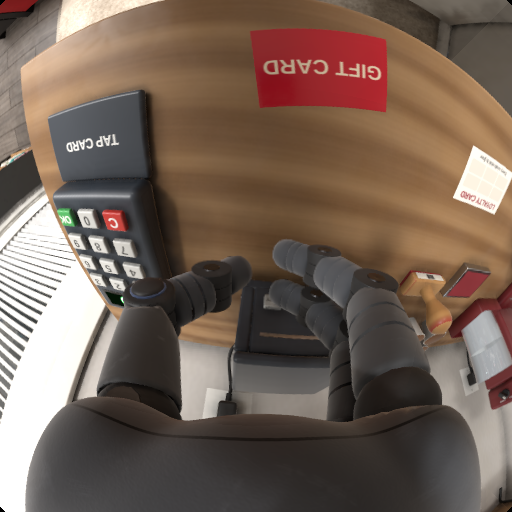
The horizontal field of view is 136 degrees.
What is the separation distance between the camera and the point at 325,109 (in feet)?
0.365

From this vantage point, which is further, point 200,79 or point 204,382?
point 204,382

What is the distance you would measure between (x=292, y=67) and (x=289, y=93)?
0.018m

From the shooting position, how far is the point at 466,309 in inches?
10.21

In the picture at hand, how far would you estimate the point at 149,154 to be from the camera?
136 mm

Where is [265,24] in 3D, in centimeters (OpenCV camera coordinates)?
(0.6, -13.6, 7.4)

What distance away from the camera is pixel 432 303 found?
178 mm

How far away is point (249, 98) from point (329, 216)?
0.109 meters

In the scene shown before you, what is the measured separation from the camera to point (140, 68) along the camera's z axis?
3.60 inches

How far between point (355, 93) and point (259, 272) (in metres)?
0.180

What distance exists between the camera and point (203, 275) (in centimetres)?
11.5

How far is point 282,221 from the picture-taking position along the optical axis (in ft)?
0.576

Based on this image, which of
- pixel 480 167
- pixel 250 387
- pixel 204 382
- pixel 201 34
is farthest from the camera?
pixel 204 382

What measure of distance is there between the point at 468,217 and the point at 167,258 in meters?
0.327

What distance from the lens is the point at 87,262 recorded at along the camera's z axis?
0.177m

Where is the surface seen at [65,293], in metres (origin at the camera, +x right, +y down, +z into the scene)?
(-0.487, 0.096, 0.395)

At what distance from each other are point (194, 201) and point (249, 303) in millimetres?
102

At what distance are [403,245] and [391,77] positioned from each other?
0.153m

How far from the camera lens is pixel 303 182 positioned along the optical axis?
150mm

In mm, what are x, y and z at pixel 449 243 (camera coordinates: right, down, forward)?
(214, -14, 171)

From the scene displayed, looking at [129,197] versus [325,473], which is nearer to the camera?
[325,473]

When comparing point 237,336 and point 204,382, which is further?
point 204,382

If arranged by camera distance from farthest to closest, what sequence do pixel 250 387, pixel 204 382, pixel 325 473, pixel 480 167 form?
pixel 204 382, pixel 250 387, pixel 480 167, pixel 325 473
